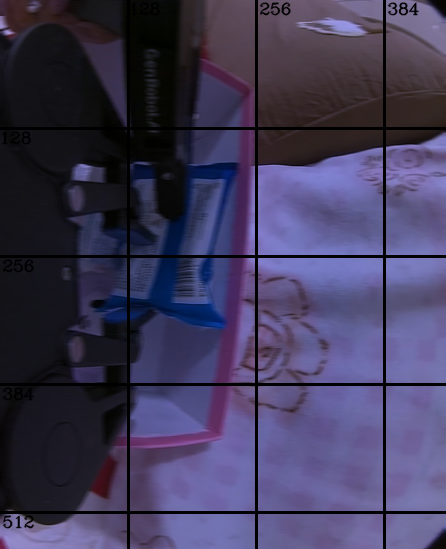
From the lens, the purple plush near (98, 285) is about 158 mm away.
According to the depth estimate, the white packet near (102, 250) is 155 mm from the camera.
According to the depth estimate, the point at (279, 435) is 119 mm from the camera.
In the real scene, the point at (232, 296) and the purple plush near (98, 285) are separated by 88 mm, point to point.
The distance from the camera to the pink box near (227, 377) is 121 mm.
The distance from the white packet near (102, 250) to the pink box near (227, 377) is 108 mm.
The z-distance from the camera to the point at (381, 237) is 124 mm.
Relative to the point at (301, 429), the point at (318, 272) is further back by 31 mm.
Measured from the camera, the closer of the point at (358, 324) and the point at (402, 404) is the point at (402, 404).
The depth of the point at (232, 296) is 135 mm.
